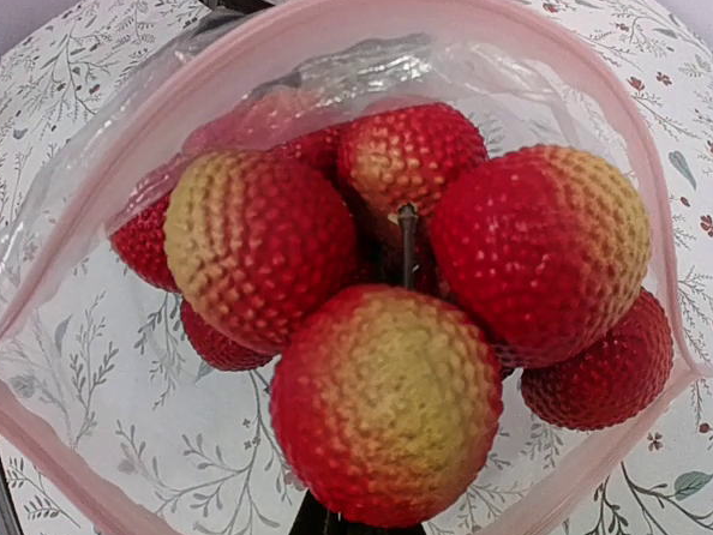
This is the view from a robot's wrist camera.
Prompt: Is distance camera to pixel x=365, y=160 smaller than 0.16 m?
Response: Yes.

Prompt: How far are pixel x=597, y=522 and pixel x=325, y=197 from each other? No need to be exact.
Response: 0.19 m.

Prompt: What's the range from the camera to pixel x=597, y=522? No need to be exact.
Response: 0.15 m.

